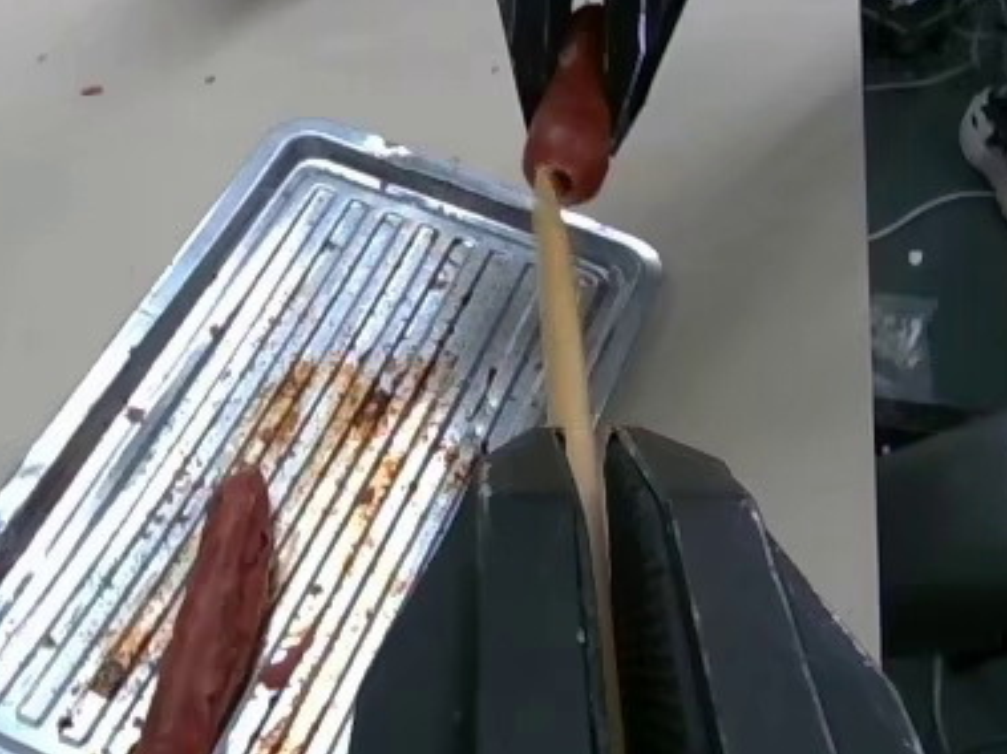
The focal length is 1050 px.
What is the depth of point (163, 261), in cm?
35.3
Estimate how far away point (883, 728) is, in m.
0.062
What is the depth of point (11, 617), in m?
0.277
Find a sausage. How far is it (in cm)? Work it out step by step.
Location: (227, 598)
Edge pixels: (169, 648), (251, 672)
Size in the image = sqrt((251 - 169)^2 + (672 - 648)^2) = 85 px
Real size ≈ 2.1 cm
Depth = focal length * real size / size in the image = 1050 * 2.1 / 85 = 25.9 cm
